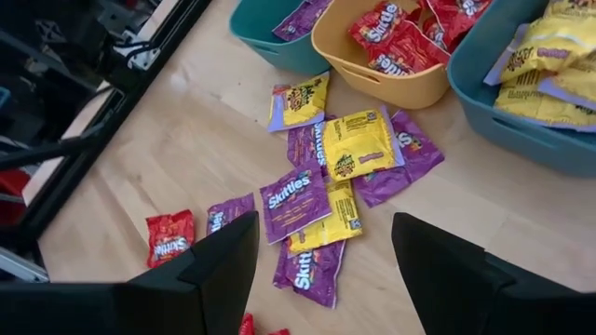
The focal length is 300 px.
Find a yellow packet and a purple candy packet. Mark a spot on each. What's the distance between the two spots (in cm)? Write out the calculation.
Yellow packet: pixel (360, 147), depth: about 31.1 cm
Purple candy packet: pixel (307, 271), depth: about 29.5 cm
Offset across the image: about 13.4 cm
Depth offset = 31.1 - 29.5 = 1.6 cm
Distance = sqrt(offset across the image^2 + depth offset^2) = sqrt(13.4^2 + 1.6^2) = 13.5 cm
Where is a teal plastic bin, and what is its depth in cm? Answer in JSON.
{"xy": [259, 14], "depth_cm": 42.3}
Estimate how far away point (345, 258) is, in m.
0.299
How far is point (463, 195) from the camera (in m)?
0.271
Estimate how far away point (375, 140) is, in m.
0.309
